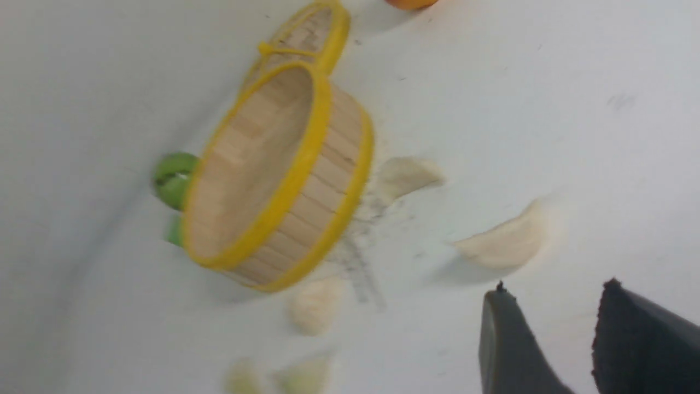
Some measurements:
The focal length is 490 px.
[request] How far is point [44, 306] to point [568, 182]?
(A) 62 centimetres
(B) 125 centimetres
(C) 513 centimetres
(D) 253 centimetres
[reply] (B)
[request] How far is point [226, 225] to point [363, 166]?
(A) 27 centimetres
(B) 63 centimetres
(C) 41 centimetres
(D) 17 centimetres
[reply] (D)
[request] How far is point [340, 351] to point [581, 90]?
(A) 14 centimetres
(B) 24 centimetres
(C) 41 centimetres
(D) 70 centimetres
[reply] (B)
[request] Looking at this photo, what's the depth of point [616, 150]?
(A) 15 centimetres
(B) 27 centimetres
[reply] (B)
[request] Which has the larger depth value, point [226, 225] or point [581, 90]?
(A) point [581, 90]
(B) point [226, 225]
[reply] (B)
